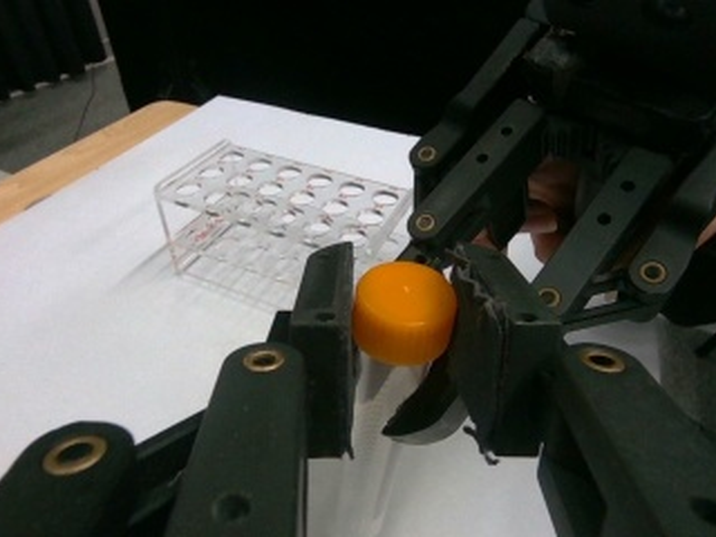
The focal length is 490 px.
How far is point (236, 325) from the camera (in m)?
0.322
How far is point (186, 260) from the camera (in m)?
0.357
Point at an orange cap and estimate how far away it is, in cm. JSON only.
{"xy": [403, 312], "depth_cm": 8.8}
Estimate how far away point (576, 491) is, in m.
0.066
